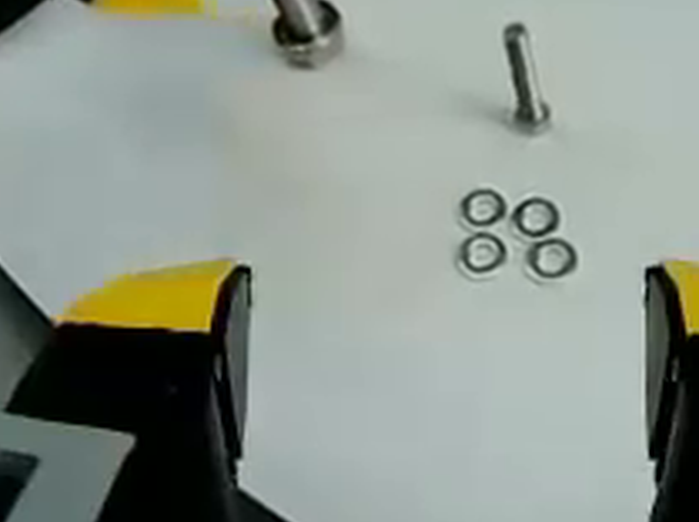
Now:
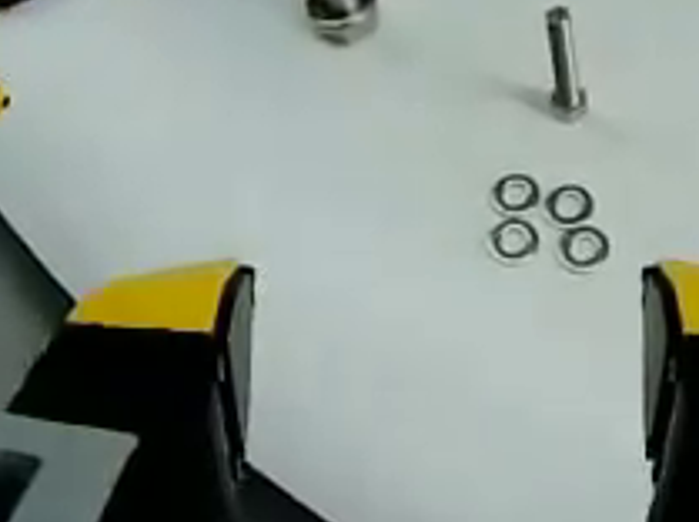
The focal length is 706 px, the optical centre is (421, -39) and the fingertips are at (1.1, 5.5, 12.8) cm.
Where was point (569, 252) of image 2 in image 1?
[537, 265]
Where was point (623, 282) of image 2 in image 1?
[594, 292]
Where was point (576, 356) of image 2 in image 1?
[556, 369]
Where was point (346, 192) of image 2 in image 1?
[317, 213]
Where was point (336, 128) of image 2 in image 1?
[305, 151]
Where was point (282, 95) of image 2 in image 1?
[250, 121]
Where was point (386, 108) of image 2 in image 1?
[353, 130]
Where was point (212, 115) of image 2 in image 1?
[183, 143]
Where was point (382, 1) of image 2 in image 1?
[346, 25]
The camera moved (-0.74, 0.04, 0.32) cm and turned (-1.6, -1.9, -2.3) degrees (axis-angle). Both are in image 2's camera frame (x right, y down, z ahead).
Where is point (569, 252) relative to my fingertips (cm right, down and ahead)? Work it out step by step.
Same point in image 1: (537, 265)
Lens distortion: too large to triangulate
Depth: about 24.7 cm
Right of the camera: about 5.6 cm
Down from the camera: about 11.0 cm
Offset = (right, down, depth) - fingertips = (5.6, 11.0, 24.7) - (1.1, 5.5, 12.8) = (4.5, 5.5, 11.9) cm
Between the fingers? no
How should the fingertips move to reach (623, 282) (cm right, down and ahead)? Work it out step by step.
Same point in image 1: (594, 292)
Lens distortion: too large to triangulate
Depth: about 23.2 cm
Right of the camera: about 7.4 cm
Down from the camera: about 11.8 cm
Offset = (right, down, depth) - fingertips = (7.4, 11.8, 23.2) - (1.1, 5.5, 12.8) = (6.3, 6.3, 10.4) cm
Between the fingers? no
